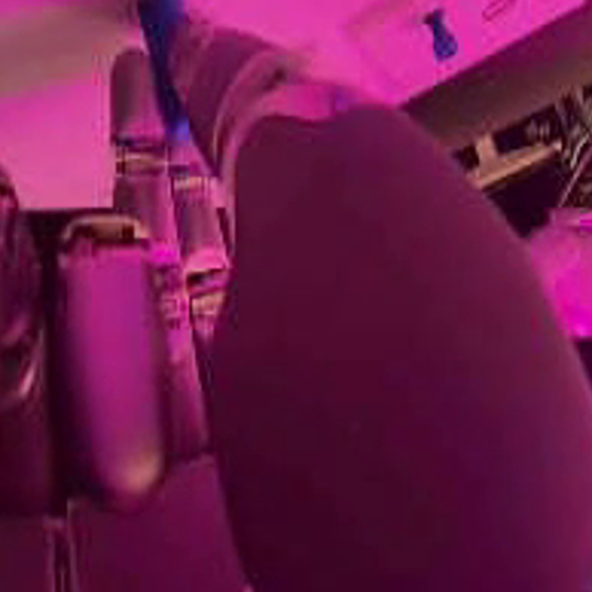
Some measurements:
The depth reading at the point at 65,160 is 21.0 cm.
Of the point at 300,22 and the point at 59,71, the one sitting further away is the point at 300,22.
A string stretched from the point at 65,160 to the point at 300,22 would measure 14.6 cm.
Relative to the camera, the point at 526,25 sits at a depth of 26.1 cm.
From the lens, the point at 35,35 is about 11.6 cm away.
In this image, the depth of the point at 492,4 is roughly 19.9 cm.
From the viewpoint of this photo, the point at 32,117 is 15.9 cm away.
